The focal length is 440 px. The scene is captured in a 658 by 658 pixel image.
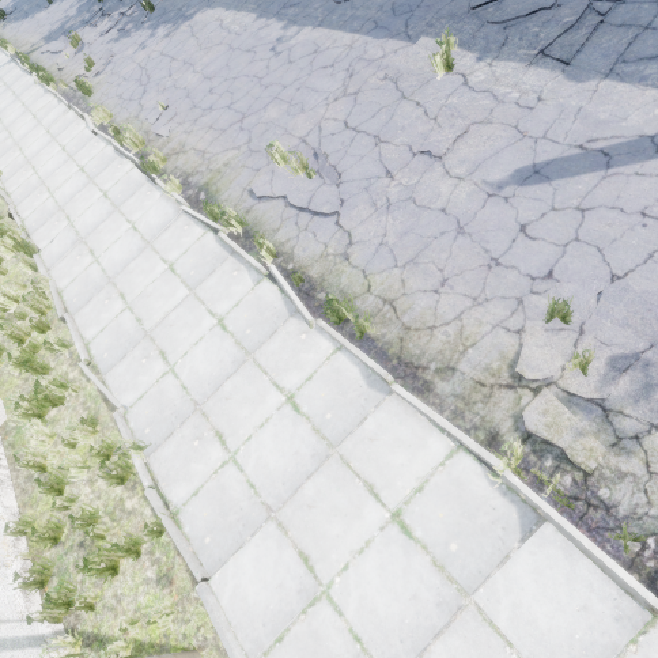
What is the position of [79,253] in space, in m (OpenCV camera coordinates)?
(-5.25, -1.55, 9.70)

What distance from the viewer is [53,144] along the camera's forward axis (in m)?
13.7

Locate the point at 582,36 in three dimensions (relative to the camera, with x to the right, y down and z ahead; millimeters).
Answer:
(3868, -4414, 6711)

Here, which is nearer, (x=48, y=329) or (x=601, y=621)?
(x=601, y=621)

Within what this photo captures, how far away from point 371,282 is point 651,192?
3437 mm

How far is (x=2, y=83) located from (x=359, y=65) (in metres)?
18.5

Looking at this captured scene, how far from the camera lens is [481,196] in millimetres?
5951

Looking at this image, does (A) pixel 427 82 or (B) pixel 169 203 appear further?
(B) pixel 169 203

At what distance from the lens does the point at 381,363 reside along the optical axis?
17.2 feet

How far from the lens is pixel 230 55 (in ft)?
38.6

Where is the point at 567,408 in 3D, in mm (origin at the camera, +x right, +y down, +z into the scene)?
(2359, 791, 4106)

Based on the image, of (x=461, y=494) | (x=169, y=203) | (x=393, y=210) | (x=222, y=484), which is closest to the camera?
(x=461, y=494)

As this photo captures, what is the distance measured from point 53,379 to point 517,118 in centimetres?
819

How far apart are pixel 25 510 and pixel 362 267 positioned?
604 cm

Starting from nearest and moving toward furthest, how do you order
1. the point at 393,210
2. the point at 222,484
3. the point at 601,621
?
the point at 601,621
the point at 222,484
the point at 393,210

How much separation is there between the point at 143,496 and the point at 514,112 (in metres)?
7.52

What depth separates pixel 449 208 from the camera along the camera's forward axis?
608 centimetres

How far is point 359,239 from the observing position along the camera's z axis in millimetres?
6483

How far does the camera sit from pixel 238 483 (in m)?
5.21

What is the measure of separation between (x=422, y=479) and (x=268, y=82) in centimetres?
939

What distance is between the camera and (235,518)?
4976 mm

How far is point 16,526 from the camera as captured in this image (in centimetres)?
605
